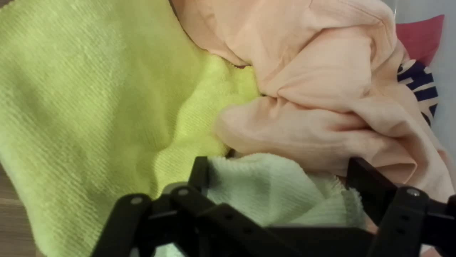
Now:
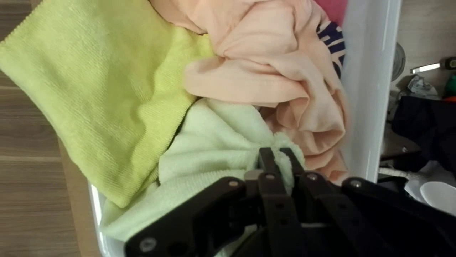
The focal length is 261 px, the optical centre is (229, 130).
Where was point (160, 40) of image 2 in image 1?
[189, 68]
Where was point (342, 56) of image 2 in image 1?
[434, 106]
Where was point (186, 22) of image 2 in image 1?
[223, 50]
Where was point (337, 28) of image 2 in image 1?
[426, 69]
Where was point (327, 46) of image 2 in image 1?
[413, 92]
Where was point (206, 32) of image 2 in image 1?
[249, 64]
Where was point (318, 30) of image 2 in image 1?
[400, 70]
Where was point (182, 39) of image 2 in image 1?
[217, 70]
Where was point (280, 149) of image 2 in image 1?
moved
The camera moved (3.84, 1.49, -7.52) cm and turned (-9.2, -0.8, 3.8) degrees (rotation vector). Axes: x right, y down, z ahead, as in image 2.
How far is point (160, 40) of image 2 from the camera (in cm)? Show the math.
Same point in image 1: (189, 68)
Lens distortion: small
Corrected for the turn = (189, 68) rotated by (9.2, 0.8, -3.8) degrees = (185, 25)
Disparity in x = 185 - 160 = 25 px
Pixels from centre = 185 - 229 = -44 px
Depth = (focal length * move right - pixels from centre * move ahead) / disparity = (261 * 3.84 - (-44) * (-7.52)) / 25 = (1002.24 - 330.88) / 25 = 671.36 / 25 = 26.9 cm
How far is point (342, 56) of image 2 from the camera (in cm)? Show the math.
Same point in image 1: (434, 106)
Lens distortion: small
Corrected for the turn = (434, 106) rotated by (9.2, 0.8, -3.8) degrees = (443, 48)
Disparity in x = 443 - 342 = 101 px
Pixels from centre = 443 - 229 = 214 px
Depth = (focal length * move right - pixels from centre * move ahead) / disparity = (261 * 3.84 - 214 * (-7.52)) / 101 = (1002.24 - (-1609.28)) / 101 = 2611.52 / 101 = 25.9 cm
